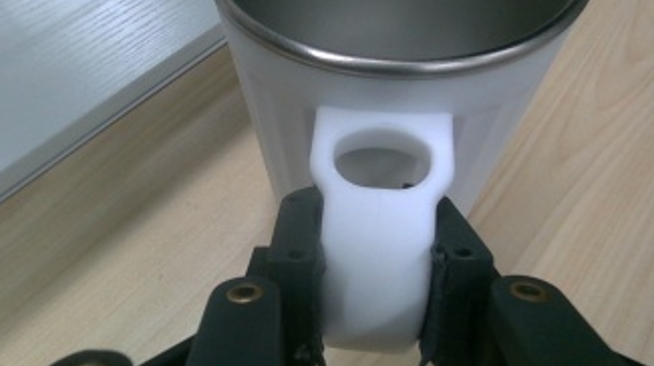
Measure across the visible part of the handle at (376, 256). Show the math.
Physical span ≈ 4.7 cm
Endpoints: (372, 348), (384, 113)
Span in pixels = √((384 - 372)² + (348 - 113)²) = 235 px
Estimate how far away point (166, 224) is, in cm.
17.6
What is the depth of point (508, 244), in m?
0.176
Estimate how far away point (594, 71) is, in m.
0.228
